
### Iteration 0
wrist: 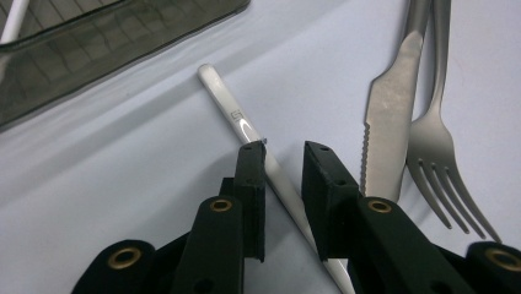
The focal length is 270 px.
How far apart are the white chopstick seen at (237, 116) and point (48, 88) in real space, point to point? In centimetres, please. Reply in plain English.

Somewhere around 8.1 centimetres.

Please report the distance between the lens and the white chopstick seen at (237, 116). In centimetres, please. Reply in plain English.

I'd say 12.6 centimetres.

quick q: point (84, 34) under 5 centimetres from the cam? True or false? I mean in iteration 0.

False


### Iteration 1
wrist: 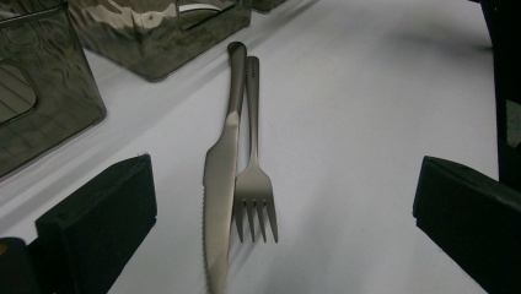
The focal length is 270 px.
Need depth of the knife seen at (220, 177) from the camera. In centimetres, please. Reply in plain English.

About 16.8 centimetres from the camera.

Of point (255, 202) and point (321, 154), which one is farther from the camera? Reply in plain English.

point (321, 154)


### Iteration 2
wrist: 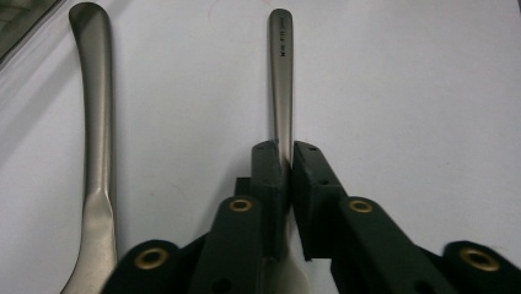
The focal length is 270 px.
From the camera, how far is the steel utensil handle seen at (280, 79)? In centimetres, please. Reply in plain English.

I'd estimate 13.4 centimetres.

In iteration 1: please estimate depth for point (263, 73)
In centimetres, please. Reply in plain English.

Maybe 24.9 centimetres.

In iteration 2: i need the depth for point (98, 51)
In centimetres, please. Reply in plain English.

Depth: 12.7 centimetres.

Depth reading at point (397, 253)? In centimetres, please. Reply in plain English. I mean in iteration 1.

That's 15.2 centimetres.

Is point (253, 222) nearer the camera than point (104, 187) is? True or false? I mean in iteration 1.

False

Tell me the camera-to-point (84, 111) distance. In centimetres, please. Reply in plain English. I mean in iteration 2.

12.0 centimetres from the camera.

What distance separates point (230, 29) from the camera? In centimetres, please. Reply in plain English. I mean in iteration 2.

It's about 14.9 centimetres away.

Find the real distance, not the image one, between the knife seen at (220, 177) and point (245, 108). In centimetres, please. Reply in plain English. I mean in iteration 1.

The distance is about 7.1 centimetres.

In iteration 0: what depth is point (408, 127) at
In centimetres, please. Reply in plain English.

Around 12.6 centimetres.

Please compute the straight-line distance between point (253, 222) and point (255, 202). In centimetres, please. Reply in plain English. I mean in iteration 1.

I'd say 1.3 centimetres.

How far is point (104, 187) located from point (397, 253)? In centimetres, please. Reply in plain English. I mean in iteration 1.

About 15.4 centimetres.

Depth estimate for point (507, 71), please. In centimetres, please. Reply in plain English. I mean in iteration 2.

I'd estimate 15.5 centimetres.

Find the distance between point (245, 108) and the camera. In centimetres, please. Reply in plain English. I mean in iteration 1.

Around 21.6 centimetres.

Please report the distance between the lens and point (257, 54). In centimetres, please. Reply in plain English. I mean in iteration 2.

Somewhere near 14.3 centimetres.

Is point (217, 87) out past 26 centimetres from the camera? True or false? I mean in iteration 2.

False

